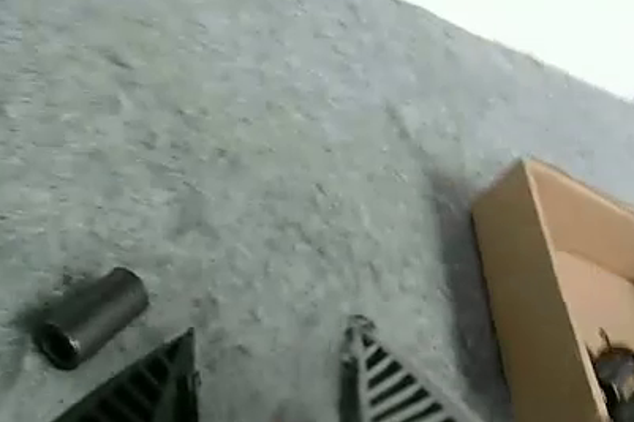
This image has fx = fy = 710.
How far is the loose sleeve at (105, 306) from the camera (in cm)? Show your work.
True size ≈ 3.6 cm
Opposite edges: (38, 351), (142, 282)
Size in pixels = √((142 - 38)² + (351 - 282)²) = 125 px
Depth = focal length · true size / size in pixels = 710 · 3.6 / 125 = 20.4 cm
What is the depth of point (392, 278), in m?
0.303
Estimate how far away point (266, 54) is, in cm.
35.7
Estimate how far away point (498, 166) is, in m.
0.413
